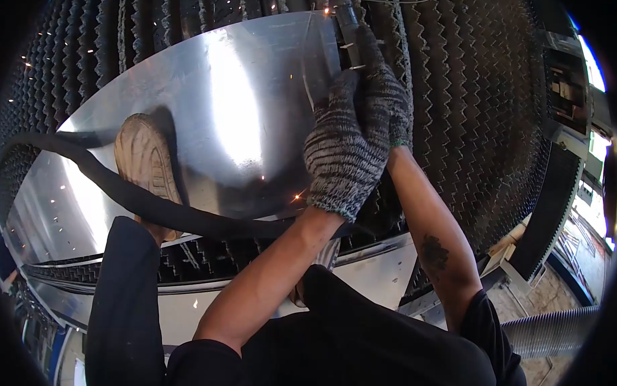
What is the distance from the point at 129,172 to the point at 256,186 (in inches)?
9.87

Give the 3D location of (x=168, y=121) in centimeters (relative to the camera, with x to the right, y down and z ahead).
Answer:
(-27.5, -14.1, 32.1)

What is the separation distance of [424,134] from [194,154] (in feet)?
1.803

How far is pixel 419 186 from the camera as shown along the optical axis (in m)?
0.245

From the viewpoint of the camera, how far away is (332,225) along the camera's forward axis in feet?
0.725

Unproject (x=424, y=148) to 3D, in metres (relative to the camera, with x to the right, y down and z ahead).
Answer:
(0.311, -0.117, 0.485)

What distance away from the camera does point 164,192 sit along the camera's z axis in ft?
1.023

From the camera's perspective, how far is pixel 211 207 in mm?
407

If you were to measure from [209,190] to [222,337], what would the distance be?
0.293 meters

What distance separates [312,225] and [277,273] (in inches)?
2.53

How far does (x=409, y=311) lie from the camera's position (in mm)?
954

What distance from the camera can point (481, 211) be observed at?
2.293 ft

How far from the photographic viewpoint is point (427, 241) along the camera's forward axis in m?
0.248

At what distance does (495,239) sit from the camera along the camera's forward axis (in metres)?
0.893

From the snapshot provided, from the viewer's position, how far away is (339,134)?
0.209 meters

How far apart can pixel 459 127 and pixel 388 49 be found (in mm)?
314

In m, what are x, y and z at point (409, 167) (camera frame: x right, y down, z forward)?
(0.133, -0.034, 0.247)
